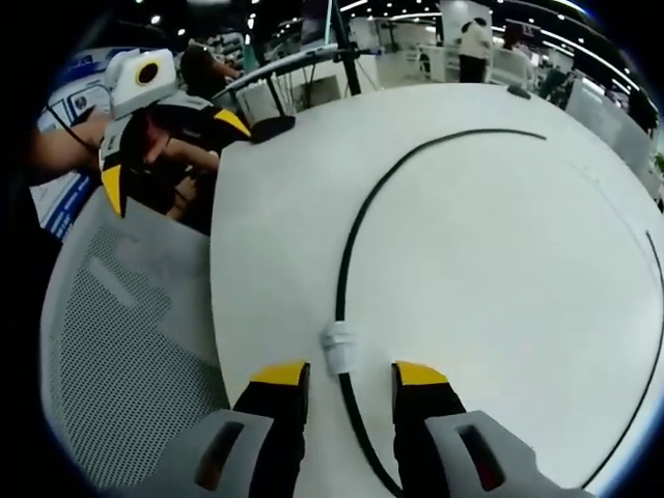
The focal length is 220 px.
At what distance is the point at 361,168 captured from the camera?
0.243 m

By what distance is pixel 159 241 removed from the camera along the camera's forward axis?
0.197 m

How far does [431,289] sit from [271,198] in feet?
0.655

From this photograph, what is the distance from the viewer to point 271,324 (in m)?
0.157

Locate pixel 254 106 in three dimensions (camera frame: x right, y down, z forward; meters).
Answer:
(-0.614, -1.070, 1.193)

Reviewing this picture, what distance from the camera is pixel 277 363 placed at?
13.8cm

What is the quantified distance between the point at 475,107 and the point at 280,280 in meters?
0.511

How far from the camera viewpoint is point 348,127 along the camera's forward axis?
1.050 feet

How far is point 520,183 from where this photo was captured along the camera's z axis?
187 mm

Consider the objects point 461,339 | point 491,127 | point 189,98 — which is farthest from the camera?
point 491,127

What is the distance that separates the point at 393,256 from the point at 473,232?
0.077 m

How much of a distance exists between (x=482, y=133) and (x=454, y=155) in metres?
0.114

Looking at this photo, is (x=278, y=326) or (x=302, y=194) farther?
(x=302, y=194)

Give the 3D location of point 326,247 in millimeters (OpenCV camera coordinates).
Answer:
(-13, -9, 187)

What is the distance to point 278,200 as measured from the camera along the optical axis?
23.9 cm

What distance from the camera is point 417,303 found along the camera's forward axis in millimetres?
144

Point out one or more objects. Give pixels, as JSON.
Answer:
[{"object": "white cable gland", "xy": [339, 348]}, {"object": "black cable", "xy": [353, 239]}, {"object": "grey mesh chair", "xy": [115, 343]}]

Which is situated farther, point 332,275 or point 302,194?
point 302,194
